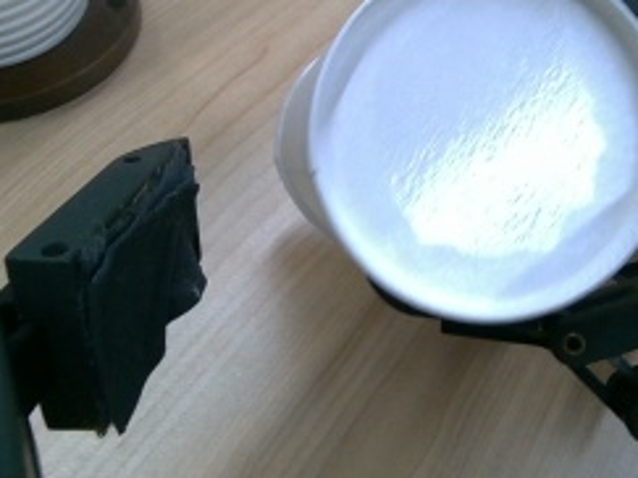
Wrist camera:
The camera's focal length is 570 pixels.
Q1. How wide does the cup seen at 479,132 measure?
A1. 5.4cm

